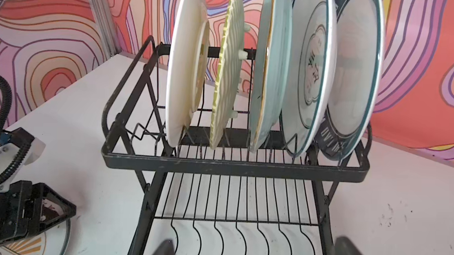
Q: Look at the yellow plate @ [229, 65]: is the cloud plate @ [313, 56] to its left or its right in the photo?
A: Right.
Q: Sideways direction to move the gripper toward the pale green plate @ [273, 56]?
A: Right.
